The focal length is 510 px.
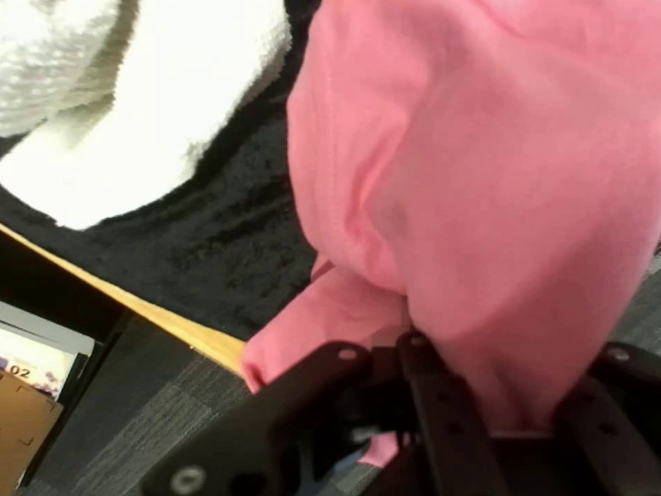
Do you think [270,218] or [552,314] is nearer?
[552,314]

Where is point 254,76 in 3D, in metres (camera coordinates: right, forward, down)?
(-0.033, 0.224, -0.075)

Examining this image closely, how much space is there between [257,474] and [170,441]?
164.2 cm

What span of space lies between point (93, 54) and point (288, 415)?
15.6cm

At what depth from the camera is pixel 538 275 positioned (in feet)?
0.36

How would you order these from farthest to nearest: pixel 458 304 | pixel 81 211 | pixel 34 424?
pixel 34 424 > pixel 81 211 > pixel 458 304

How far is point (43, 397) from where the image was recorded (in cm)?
75.0

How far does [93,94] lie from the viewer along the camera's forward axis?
218 mm

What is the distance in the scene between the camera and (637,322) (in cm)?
146.5

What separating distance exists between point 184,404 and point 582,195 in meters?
1.55

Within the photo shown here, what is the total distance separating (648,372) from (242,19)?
19.2 centimetres

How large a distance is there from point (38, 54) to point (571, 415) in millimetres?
184

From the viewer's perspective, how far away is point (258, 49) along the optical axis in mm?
219

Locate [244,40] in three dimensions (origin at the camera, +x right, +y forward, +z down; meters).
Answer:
(-0.036, 0.215, -0.087)

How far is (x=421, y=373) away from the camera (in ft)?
0.36

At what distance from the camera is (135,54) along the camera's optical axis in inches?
8.39

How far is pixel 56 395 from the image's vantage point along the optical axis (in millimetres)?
757

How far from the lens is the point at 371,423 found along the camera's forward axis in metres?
0.12

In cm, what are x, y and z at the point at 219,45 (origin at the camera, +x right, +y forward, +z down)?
(-4.6, 21.4, -8.4)

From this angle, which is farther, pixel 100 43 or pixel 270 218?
pixel 270 218

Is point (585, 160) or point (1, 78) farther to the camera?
point (1, 78)

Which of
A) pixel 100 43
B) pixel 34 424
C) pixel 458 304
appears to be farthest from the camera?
pixel 34 424

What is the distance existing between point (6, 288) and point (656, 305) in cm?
159.3
